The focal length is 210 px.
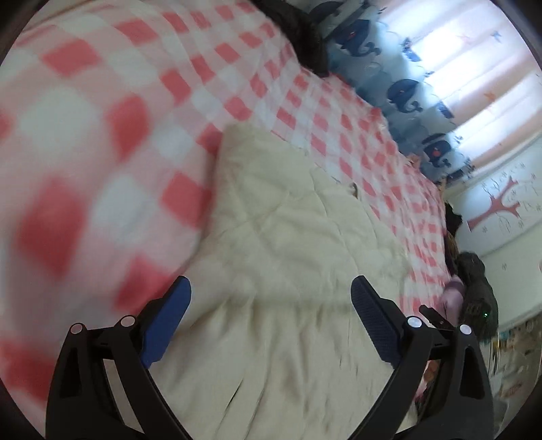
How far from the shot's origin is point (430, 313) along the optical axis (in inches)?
10.78

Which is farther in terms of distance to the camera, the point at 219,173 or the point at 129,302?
the point at 219,173

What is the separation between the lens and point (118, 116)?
0.410 ft

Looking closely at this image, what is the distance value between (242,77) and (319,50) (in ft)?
1.566

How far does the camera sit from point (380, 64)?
63.9cm

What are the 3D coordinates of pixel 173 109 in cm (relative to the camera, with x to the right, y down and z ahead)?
(-11.3, -13.5, 20.5)

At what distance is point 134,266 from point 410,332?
0.182 meters

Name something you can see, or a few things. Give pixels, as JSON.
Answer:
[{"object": "pink-and-white checked bed cover", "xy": [101, 101]}, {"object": "large cream garment", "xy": [291, 237]}, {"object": "dark garment", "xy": [305, 34]}, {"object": "bright curtained window", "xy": [474, 50]}]

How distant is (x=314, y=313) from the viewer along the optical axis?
8.30 inches

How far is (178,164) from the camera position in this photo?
0.681ft

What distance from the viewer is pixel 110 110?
0.115 m

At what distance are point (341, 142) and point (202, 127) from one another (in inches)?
17.13

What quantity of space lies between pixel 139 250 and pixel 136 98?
141mm

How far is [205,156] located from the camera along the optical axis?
0.792 ft

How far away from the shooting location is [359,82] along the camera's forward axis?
29.58 inches

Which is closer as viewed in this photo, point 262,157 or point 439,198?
point 262,157

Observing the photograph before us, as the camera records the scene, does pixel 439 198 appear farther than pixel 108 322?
Yes

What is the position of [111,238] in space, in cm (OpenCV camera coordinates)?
(-12.0, 1.2, 12.7)
